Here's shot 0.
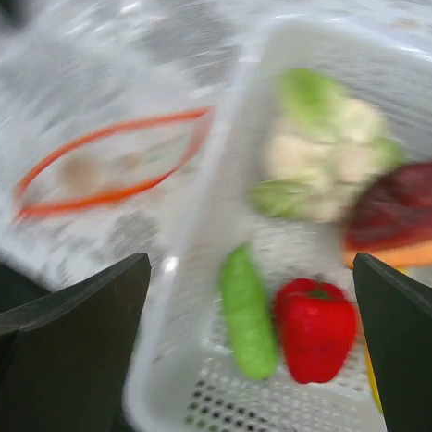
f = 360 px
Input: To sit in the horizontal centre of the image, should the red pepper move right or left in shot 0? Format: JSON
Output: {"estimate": "left"}
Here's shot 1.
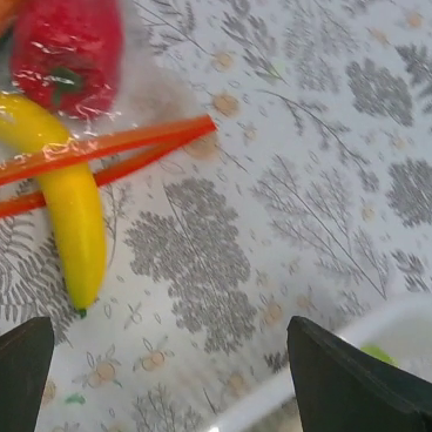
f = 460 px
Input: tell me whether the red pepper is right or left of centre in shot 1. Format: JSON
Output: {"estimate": "left"}
